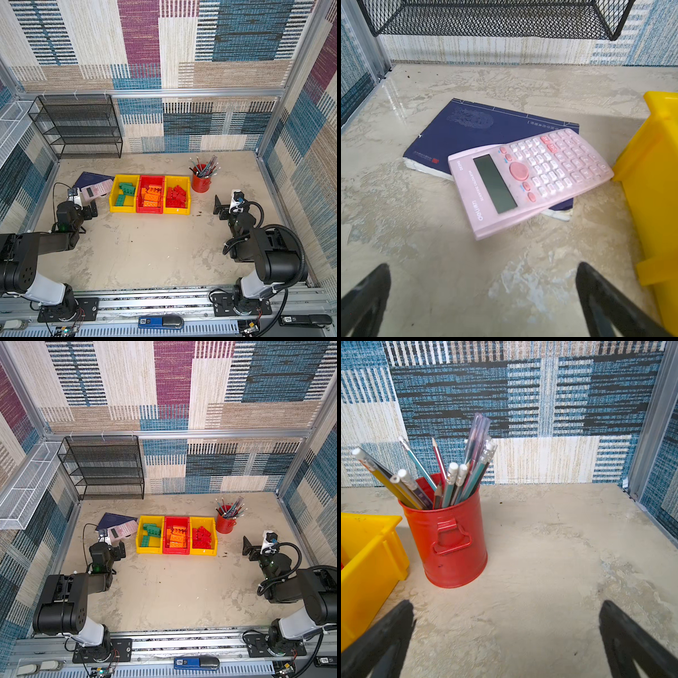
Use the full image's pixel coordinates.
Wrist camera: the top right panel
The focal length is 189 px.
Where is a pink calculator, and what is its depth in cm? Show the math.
Position in the image: (527, 177)
Edges: (520, 140), (545, 209)
Apparent span = sqrt((545 - 520)**2 + (209 - 140)**2) = 73 px
Physical span ~ 7.5 cm
Distance = focal length * physical span / apparent span = 189 * 7.5 / 73 = 19.4 cm
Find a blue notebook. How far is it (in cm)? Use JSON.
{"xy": [474, 128], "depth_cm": 25.0}
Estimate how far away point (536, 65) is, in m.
0.367
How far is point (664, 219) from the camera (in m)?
0.137
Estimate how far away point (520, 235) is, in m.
0.174
